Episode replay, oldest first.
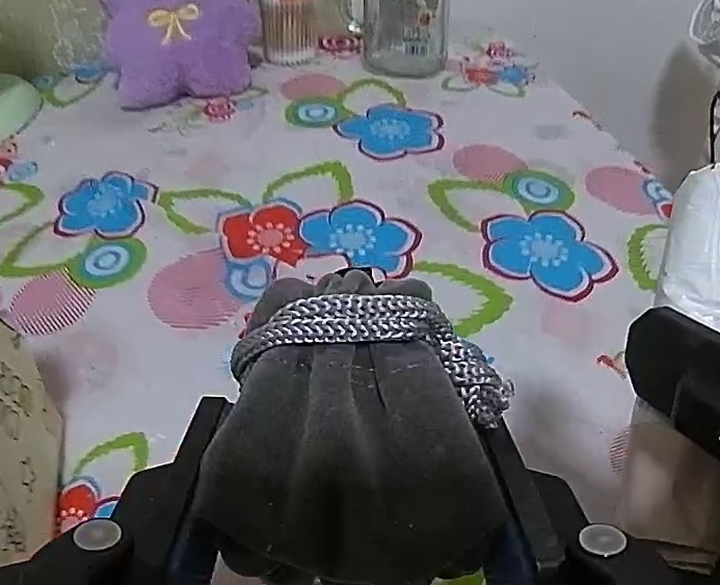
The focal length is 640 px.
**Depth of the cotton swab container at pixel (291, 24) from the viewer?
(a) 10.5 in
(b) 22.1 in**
b

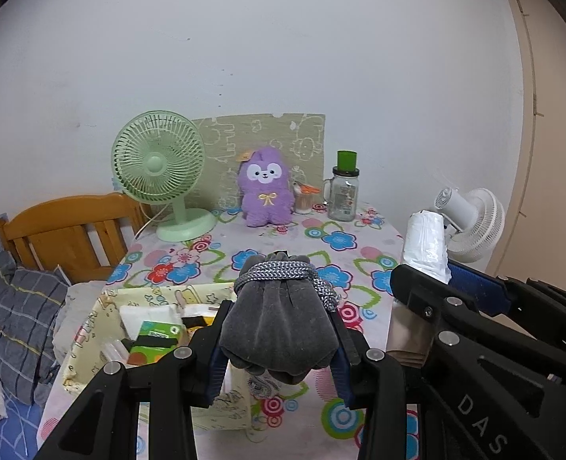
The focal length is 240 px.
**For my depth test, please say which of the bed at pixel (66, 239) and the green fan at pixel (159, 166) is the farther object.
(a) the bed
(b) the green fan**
a

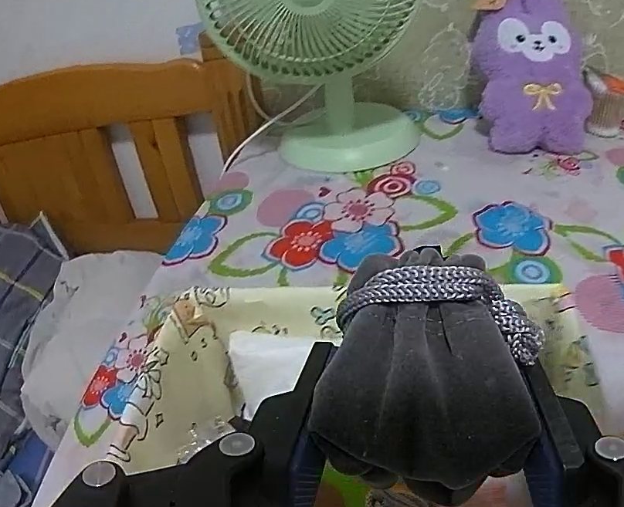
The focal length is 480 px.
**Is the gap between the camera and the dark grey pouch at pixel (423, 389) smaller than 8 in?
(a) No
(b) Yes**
b

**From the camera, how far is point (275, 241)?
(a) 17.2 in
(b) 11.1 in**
a

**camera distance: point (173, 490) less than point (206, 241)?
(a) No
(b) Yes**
b

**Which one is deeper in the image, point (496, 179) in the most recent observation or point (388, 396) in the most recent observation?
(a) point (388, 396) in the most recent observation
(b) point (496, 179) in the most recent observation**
b

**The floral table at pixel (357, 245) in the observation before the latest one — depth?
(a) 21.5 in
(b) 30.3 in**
a

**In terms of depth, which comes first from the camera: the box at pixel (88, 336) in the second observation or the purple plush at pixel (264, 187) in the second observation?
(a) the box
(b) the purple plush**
a

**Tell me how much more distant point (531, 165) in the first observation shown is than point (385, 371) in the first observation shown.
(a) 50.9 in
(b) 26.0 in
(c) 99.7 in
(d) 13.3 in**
d

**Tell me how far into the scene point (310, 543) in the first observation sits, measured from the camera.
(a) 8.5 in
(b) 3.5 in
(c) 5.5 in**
b

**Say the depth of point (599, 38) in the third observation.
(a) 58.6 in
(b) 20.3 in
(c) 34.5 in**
b

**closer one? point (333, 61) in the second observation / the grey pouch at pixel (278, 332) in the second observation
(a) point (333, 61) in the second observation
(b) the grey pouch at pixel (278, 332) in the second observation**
b

